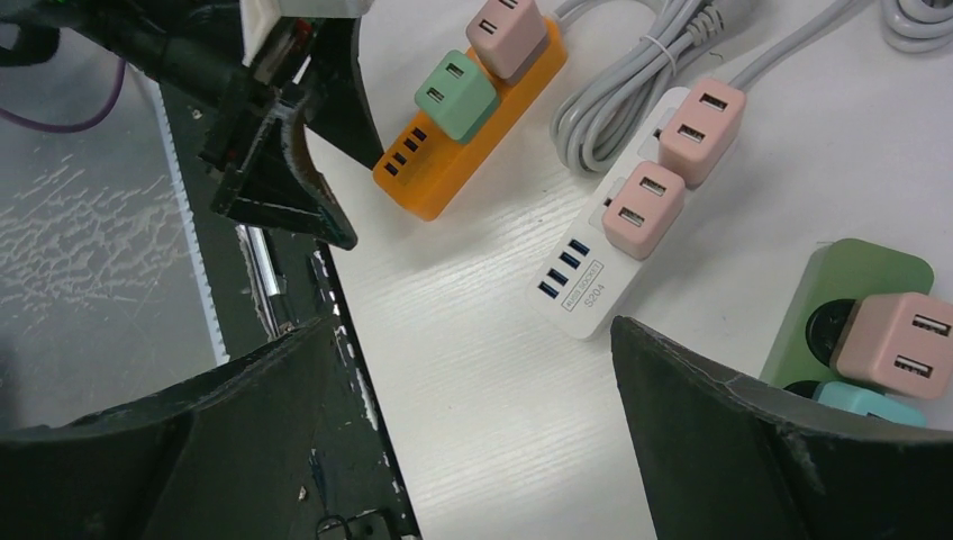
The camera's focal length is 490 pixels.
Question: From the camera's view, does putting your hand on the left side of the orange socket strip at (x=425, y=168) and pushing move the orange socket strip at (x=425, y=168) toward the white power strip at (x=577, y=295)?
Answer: yes

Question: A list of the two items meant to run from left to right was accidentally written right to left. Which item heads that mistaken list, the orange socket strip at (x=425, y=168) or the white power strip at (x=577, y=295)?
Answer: the white power strip

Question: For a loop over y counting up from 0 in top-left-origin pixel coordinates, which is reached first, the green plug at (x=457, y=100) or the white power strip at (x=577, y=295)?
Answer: the green plug

